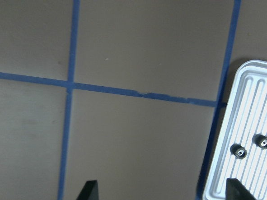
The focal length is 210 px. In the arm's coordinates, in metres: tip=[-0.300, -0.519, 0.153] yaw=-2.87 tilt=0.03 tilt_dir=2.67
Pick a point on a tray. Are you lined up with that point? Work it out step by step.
Tray: pixel (266, 99)
Spot straight below the gripper: (150, 129)
Error right in the image ~ 0.188 m
Error up in the image ~ 0.044 m
Image right, in the arm's axes = (cos(yaw), sin(yaw)) = (cos(-2.87), sin(-2.87)) = (-0.963, -0.268)
Image up, in the arm's axes = (-sin(yaw), cos(yaw)) = (0.268, -0.963)
Move = error right * image right + error up * image up = 0.188 * (-0.963, -0.268) + 0.044 * (0.268, -0.963) = (-0.169, -0.093) m
New position = tip + move = (-0.300, -0.519) + (-0.169, -0.093) = (-0.469, -0.612) m
Length of the move = sqrt((-0.169)**2 + (-0.093)**2) = 0.193 m
Lined up (within 0.02 m)? 0.193 >= 0.02, so no
